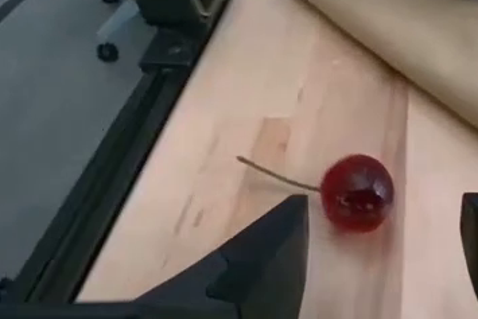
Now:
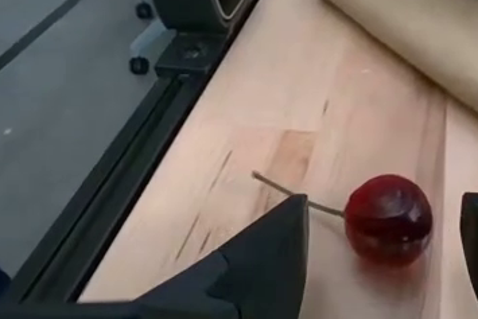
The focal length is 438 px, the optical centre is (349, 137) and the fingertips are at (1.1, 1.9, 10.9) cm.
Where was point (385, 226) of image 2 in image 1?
[354, 198]
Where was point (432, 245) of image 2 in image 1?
[395, 212]
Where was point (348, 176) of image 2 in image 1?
[321, 157]
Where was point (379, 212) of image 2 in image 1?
[349, 187]
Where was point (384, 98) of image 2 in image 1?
[352, 86]
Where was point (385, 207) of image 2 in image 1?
[355, 183]
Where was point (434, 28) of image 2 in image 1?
[398, 21]
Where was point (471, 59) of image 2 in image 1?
[430, 50]
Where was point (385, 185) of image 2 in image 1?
[354, 163]
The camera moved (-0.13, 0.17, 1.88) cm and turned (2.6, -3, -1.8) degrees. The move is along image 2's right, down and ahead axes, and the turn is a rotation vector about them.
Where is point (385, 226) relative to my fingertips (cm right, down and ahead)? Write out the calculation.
In image 1: (354, 198)
Lens distortion: small
Without the rotation = (354, 198) rotated by (-2.6, 3, 1.8) degrees = (375, 219)
Parallax in x = 375 - 385 = -10 px
Pixels from centre = 375 - 349 = 26 px
Depth = (focal length * move right - pixels from centre * move ahead) / parallax = (438 * (-0.13) - 26 * 1.88) / (-10) = (-56.94 - 48.88) / (-10) = -105.82 / (-10) = 10.6 cm
Right of the camera = (x - centre x) * depth / focal length = (385 - 349) * 10.6 / 438 = 0.9 cm
Down from the camera = (y - centre y) * depth / focal length = (226 - 137) * 10.6 / 438 = 2.2 cm
From the fingertips = (right, down, depth) - fingertips = (0.9, 2.2, 10.6) - (1.1, 1.9, 10.9) = (-0.2, 0.3, -0.3) cm
Would the fingertips close on that exact spot? yes
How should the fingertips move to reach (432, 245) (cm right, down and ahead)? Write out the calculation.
In image 1: (395, 212)
Lens distortion: small
Without the rotation = (395, 212) rotated by (-2.6, 3, 1.8) degrees = (416, 235)
Parallax in x = 416 - 432 = -16 px
Pixels from centre = 416 - 349 = 67 px
Depth = (focal length * move right - pixels from centre * move ahead) / parallax = (438 * (-0.13) - 67 * 1.88) / (-16) = (-56.94 - 125.96) / (-16) = -182.9 / (-16) = 11.4 cm
Right of the camera = (x - centre x) * depth / focal length = (432 - 349) * 11.4 / 438 = 2.2 cm
Down from the camera = (y - centre y) * depth / focal length = (245 - 137) * 11.4 / 438 = 2.8 cm
From the fingertips = (right, down, depth) - fingertips = (2.2, 2.8, 11.4) - (1.1, 1.9, 10.9) = (1.1, 0.9, 0.5) cm
Would the fingertips close on that exact spot? maybe
